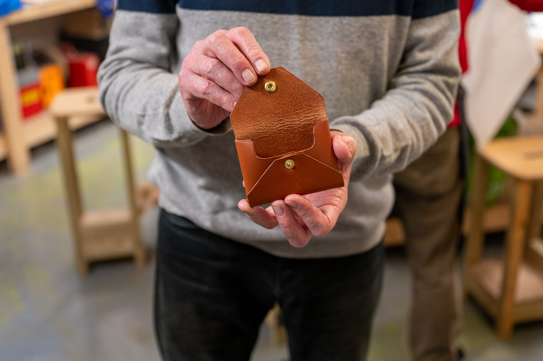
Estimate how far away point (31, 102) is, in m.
3.078
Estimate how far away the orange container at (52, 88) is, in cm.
324.4
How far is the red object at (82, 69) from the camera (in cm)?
343.9
